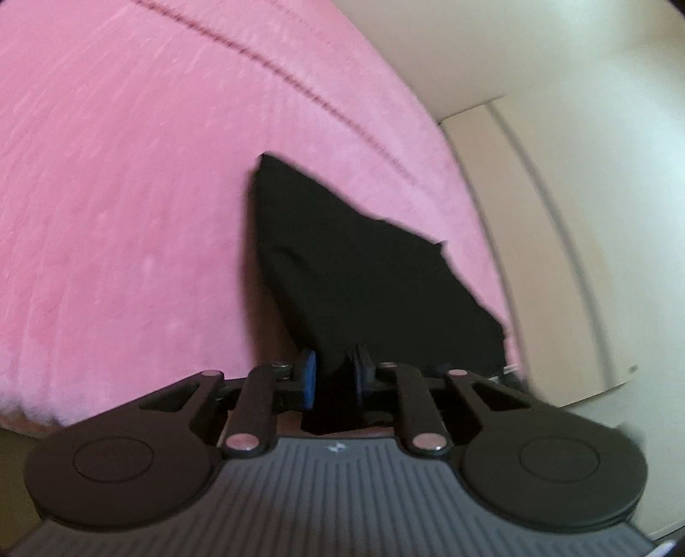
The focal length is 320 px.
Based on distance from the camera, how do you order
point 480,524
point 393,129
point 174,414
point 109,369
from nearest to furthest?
point 480,524 < point 174,414 < point 109,369 < point 393,129

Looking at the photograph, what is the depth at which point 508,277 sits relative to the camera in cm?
122.1

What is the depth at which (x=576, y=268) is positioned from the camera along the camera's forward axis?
105.6 centimetres

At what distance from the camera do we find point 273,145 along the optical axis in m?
0.289

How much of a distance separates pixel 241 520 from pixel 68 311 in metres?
0.141

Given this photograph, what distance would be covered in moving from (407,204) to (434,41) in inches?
44.94

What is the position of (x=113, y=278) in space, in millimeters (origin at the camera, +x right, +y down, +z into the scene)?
(-123, -3, 140)

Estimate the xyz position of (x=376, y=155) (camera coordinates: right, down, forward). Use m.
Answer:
(0.064, -0.218, 0.500)

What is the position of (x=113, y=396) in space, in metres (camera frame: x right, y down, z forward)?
(-0.111, 0.055, 0.119)

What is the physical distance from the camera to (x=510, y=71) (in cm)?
118.1

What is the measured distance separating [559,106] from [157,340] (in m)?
1.975

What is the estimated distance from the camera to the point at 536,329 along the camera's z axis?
1097mm

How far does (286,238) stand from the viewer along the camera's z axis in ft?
0.745

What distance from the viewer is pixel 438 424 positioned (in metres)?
0.070

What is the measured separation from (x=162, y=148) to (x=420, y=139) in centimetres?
85.4

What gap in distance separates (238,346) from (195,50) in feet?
0.983

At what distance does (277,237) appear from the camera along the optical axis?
0.734ft

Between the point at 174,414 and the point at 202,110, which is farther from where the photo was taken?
the point at 202,110

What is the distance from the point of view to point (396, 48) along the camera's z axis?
1113 mm

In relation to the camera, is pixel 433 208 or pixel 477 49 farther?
pixel 477 49

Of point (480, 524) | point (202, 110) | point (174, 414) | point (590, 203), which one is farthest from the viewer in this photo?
point (590, 203)

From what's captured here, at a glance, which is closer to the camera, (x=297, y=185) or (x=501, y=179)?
(x=297, y=185)

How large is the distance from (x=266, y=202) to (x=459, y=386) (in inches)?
7.62
